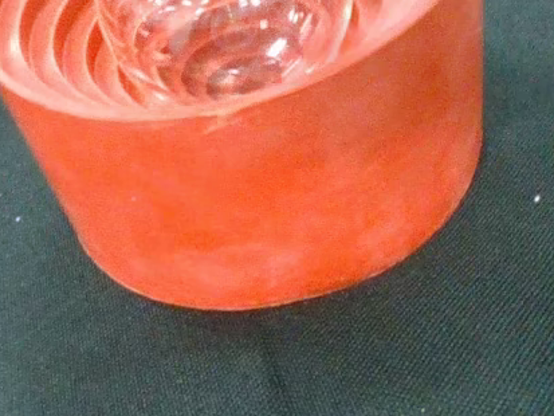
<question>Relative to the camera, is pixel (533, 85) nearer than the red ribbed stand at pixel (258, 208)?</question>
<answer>no</answer>
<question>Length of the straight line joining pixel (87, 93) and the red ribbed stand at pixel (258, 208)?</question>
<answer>around 4.4 centimetres</answer>
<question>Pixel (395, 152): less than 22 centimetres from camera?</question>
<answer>yes</answer>
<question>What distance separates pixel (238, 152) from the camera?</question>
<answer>around 13.0 centimetres</answer>
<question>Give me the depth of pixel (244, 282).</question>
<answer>around 15.3 centimetres</answer>
